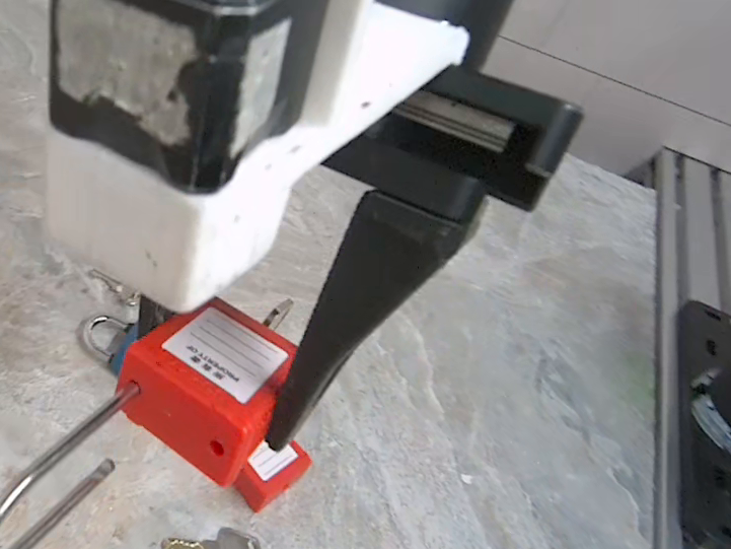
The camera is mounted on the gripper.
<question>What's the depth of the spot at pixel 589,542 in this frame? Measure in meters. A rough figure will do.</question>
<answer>0.48 m.</answer>
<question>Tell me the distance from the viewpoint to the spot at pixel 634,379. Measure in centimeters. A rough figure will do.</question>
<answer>58 cm.</answer>
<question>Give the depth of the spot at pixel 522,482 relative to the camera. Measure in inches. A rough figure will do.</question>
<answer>19 in.</answer>
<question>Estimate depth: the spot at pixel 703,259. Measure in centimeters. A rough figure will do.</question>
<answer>71 cm.</answer>
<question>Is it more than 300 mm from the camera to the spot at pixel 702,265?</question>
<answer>Yes.</answer>
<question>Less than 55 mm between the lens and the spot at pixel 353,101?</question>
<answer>No.</answer>
